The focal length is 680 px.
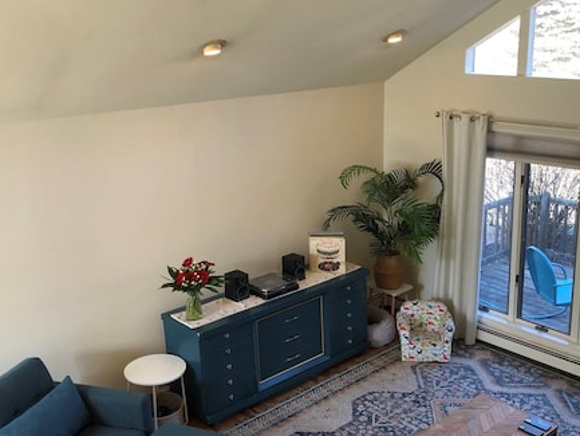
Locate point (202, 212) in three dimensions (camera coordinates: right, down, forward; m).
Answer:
(-0.67, -0.04, 5.31)

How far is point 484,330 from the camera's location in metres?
6.05

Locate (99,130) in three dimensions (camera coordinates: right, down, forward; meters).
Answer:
(-1.27, -0.59, 4.62)

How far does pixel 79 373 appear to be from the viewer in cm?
489

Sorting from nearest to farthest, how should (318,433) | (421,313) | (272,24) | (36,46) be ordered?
(36,46), (272,24), (318,433), (421,313)

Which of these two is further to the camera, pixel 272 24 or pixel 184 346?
pixel 184 346

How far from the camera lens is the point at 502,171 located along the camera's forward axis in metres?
5.71

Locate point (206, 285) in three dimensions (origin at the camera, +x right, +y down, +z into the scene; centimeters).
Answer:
(-60, 49, 503)

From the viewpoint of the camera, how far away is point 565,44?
504cm

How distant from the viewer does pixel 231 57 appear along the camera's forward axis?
437 cm

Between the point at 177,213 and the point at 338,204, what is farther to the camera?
the point at 338,204

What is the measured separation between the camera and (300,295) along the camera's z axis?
213 inches

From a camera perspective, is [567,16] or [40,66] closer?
[40,66]

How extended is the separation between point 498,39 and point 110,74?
3.17m

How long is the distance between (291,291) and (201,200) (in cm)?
100

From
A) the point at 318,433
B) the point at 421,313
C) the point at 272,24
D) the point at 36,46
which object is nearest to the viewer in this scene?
the point at 36,46

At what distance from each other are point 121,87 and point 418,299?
3.53 meters

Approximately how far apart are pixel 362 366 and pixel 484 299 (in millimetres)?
1309

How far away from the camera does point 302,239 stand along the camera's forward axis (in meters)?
6.10

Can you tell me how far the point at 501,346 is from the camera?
19.5 ft

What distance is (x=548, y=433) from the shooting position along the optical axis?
13.5ft

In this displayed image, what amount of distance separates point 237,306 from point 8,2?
293 cm

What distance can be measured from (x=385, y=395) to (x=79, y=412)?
7.54 ft
